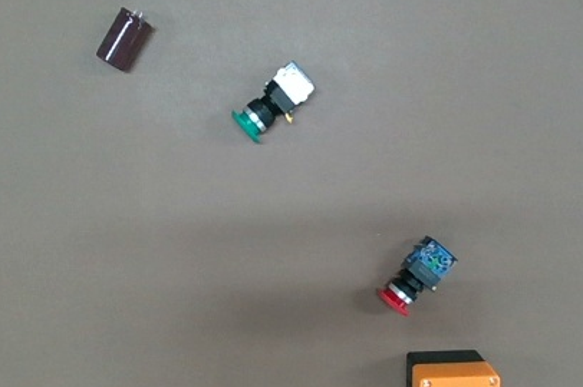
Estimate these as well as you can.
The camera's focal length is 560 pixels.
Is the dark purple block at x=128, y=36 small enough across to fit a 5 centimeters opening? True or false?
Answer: true
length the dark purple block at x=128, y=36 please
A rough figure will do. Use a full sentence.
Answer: End to end, the dark purple block at x=128, y=36 spans about 6 centimeters.
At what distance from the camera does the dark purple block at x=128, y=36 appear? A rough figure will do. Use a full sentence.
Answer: The camera's distance to the dark purple block at x=128, y=36 comes out to 51 centimeters.
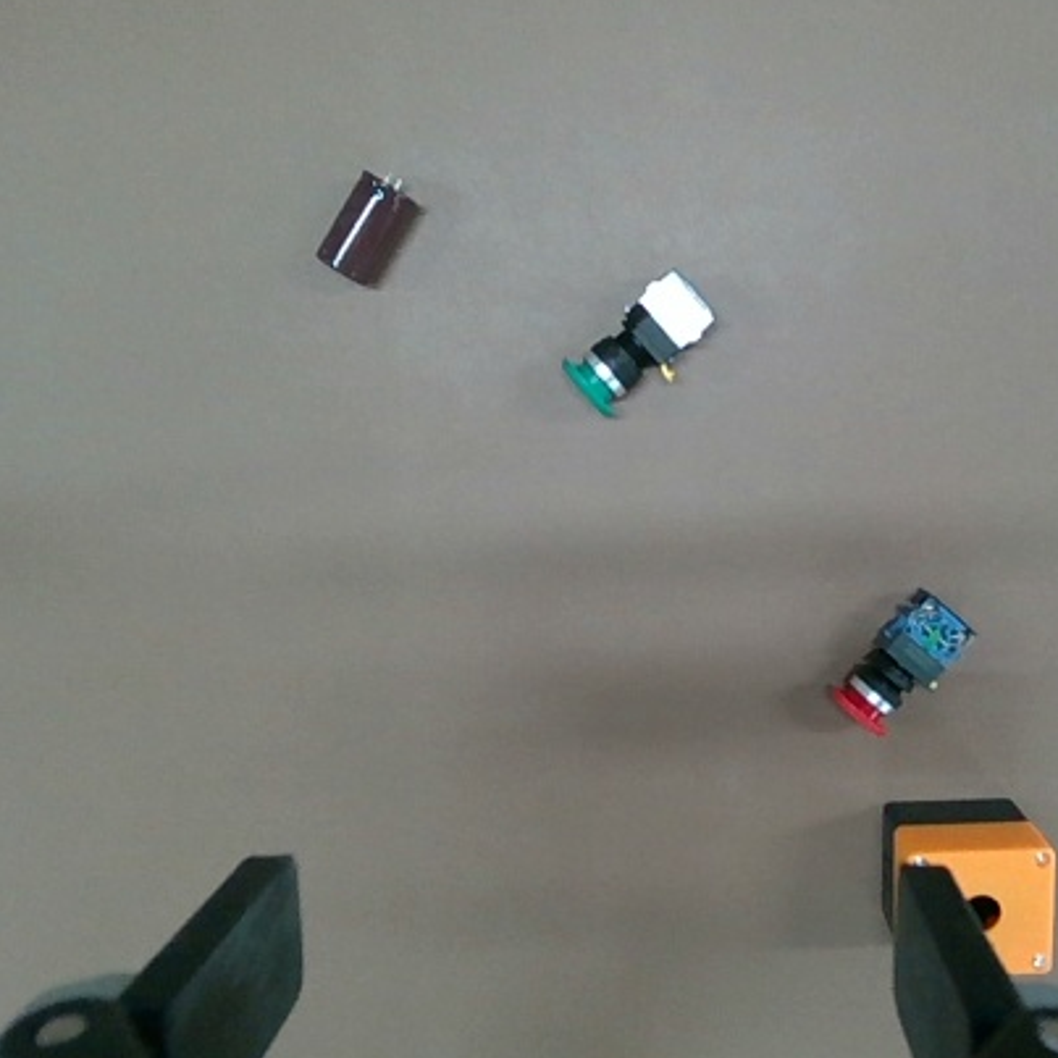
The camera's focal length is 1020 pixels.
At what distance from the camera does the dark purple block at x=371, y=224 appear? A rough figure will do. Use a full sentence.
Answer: The camera's distance to the dark purple block at x=371, y=224 comes out to 51 centimeters.
